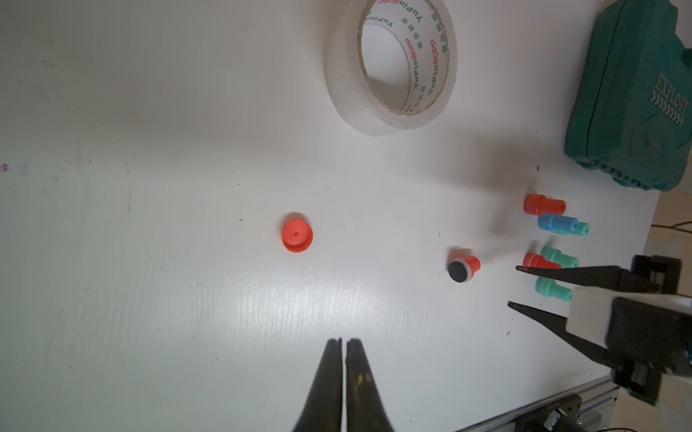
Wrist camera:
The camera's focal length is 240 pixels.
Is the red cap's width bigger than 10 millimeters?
yes
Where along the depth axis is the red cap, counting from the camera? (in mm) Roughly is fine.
I'd say 206 millimeters.
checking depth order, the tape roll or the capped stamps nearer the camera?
The tape roll is the nearer one.
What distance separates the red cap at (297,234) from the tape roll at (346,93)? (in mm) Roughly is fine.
My estimate is 112 millimeters.
